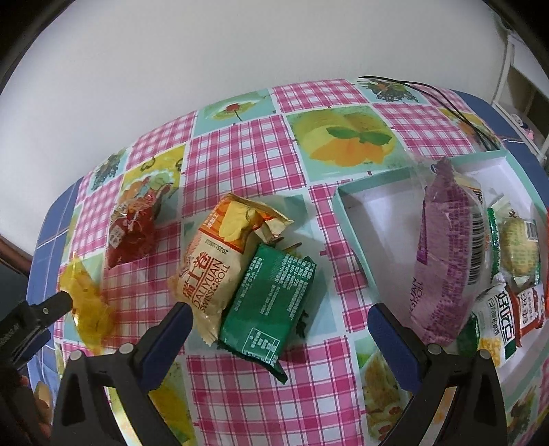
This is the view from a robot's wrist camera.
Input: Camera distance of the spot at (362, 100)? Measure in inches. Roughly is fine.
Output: Depth: 9 inches.
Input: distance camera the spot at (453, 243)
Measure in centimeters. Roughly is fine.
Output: Roughly 7 centimeters.
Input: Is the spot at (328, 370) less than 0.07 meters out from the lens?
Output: No.
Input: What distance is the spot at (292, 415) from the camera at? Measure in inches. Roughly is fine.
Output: Around 4 inches.
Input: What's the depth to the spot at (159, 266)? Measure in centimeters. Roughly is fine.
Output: Approximately 18 centimeters.
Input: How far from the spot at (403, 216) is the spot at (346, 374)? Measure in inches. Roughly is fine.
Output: I get 5 inches.
